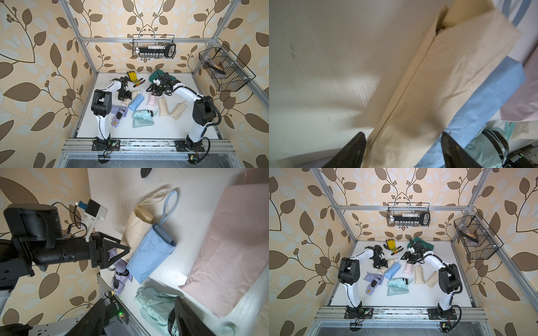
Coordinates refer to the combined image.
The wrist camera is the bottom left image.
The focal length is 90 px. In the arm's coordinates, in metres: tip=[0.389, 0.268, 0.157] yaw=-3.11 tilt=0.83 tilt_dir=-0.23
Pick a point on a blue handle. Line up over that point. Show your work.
Blue handle: at (162, 235)
Spot straight below the gripper: (190, 262)
Error right in the image ≈ -0.052 m
Error up in the image ≈ 0.050 m
Image right, in the arm's axes = (cos(yaw), sin(yaw)) = (cos(-3.11), sin(-3.11)) = (-1.000, -0.032)
Image up, in the arm's axes = (-sin(yaw), cos(yaw)) = (0.032, -1.000)
Move = error right × image right + error up × image up = -0.052 × (-1.000, -0.032) + 0.050 × (0.032, -1.000) = (0.054, -0.048) m
Target = tip + move = (0.389, 0.268) + (0.054, -0.048) = (0.443, 0.220) m
Distance to move = √(0.054² + (-0.048)²) = 0.072 m
Lined up before moving (within 0.02 m)? 0.072 ≥ 0.02, so no
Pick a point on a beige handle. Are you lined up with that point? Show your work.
Beige handle: at (144, 214)
Spot straight below the gripper: (190, 262)
Error right in the image ≈ -0.106 m
Error up in the image ≈ 0.091 m
Image right, in the arm's axes = (cos(yaw), sin(yaw)) = (cos(-3.11), sin(-3.11)) = (-1.000, -0.032)
Image up, in the arm's axes = (-sin(yaw), cos(yaw)) = (0.032, -1.000)
Move = error right × image right + error up × image up = -0.106 × (-1.000, -0.032) + 0.091 × (0.032, -1.000) = (0.109, -0.088) m
Target = tip + move = (0.389, 0.268) + (0.109, -0.088) = (0.498, 0.180) m
Distance to move = √(0.109² + (-0.088)²) = 0.140 m
Lined up (within 0.02 m)? 0.140 ≥ 0.02, so no
